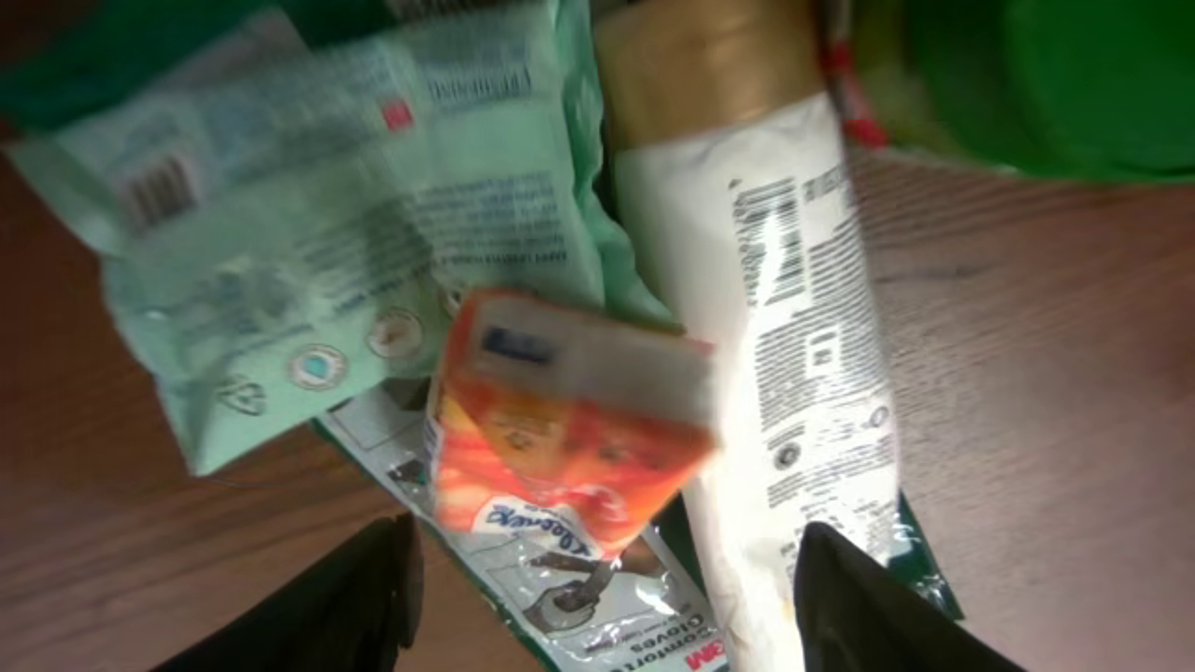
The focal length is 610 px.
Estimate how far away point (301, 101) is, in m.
0.119
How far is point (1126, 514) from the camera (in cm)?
22.2
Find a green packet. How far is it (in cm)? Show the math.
Pixel: (295, 198)
Opposite edges: (292, 58), (396, 373)
Apparent size = √((396 − 292)² + (373 − 58)²) = 332 px
True size ≈ 7.0 cm
Distance = focal length × true size ÷ apparent size = 610 × 7.0 ÷ 332 = 12.9 cm
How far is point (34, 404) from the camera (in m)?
0.169
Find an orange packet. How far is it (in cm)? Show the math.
Pixel: (570, 407)
Opposite edges: (431, 397), (697, 466)
Apparent size = √((697 − 431)² + (466 − 397)²) = 275 px
True size ≈ 5.2 cm
Distance = focal length × true size ÷ apparent size = 610 × 5.2 ÷ 275 = 11.5 cm
